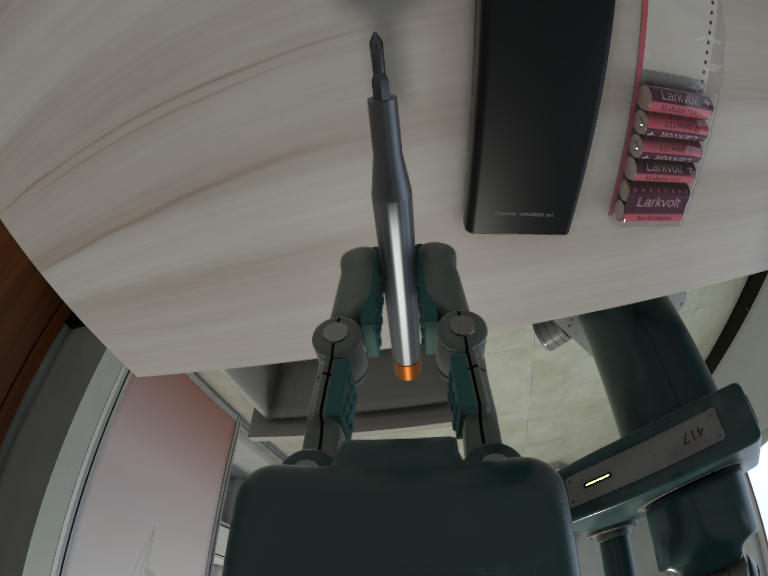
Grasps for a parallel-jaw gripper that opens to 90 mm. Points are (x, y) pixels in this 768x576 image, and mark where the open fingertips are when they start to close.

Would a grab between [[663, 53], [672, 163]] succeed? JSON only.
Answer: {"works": false, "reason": "finger_hits_object"}

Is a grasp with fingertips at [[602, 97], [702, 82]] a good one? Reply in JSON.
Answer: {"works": false, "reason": "slips"}

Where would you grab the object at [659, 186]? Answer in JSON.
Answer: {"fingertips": [[604, 155], [705, 159]]}

